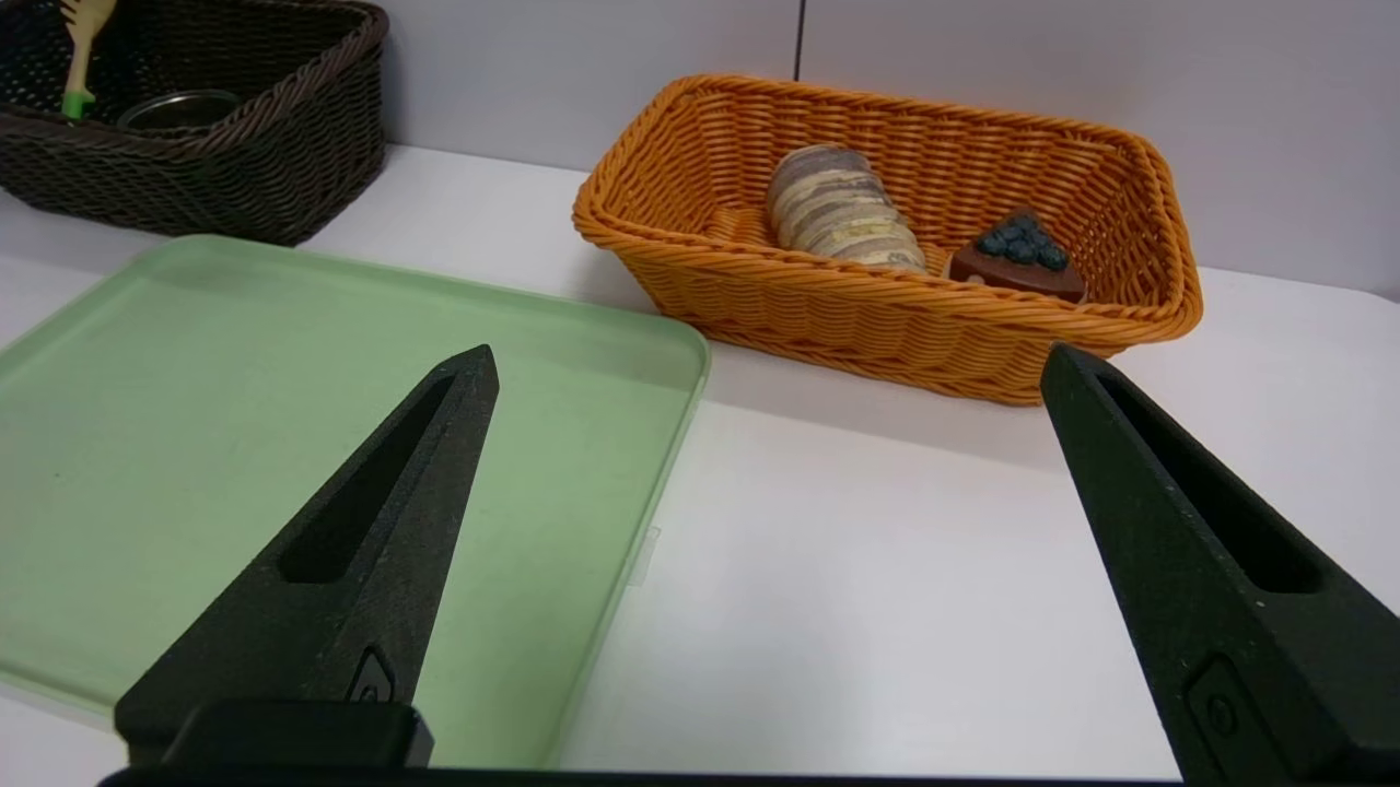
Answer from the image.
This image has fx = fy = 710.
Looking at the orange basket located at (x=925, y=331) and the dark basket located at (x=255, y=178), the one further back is the dark basket.
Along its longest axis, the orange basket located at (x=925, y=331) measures 29.5 cm.
